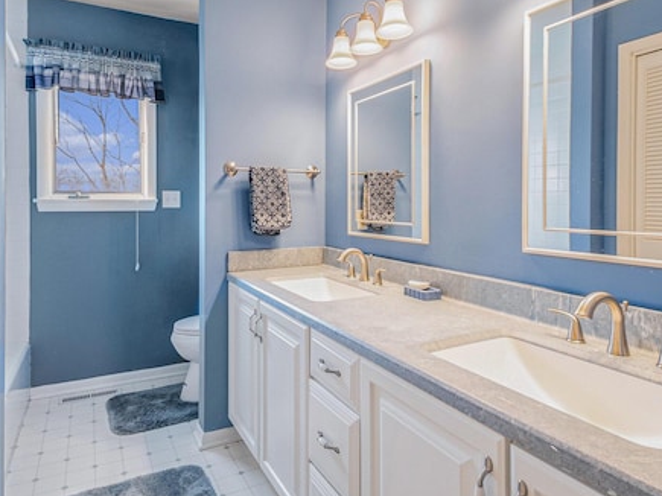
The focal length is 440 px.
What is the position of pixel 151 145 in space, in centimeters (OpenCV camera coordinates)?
(-118, -68, 290)

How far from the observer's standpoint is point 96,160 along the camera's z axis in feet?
9.27

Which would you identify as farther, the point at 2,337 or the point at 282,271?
the point at 282,271

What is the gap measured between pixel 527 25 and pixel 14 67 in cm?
250

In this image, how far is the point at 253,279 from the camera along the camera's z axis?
207 centimetres

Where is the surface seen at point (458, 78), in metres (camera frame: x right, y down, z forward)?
(0.47, -0.62, 1.59)

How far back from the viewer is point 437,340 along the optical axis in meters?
1.16

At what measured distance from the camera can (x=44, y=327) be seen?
9.03 ft

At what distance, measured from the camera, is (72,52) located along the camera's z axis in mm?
2627

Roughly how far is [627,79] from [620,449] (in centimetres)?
91

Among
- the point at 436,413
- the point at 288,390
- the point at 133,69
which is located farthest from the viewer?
the point at 133,69

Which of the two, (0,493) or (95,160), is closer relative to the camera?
(0,493)

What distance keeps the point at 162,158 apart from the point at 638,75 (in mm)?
2662

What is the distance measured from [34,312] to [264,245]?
5.00 feet

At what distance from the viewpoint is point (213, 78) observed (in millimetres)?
2178

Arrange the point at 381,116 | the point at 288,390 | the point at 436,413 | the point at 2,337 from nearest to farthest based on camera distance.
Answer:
the point at 436,413 → the point at 2,337 → the point at 288,390 → the point at 381,116

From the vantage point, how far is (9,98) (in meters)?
2.21

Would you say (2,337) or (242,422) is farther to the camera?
(242,422)

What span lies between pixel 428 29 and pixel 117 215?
7.24 feet

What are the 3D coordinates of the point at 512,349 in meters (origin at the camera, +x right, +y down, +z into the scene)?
(0.49, 0.27, 1.21)

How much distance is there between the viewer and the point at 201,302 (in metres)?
2.27

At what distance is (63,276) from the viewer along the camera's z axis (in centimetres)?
278

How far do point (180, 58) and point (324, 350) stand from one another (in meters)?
2.47
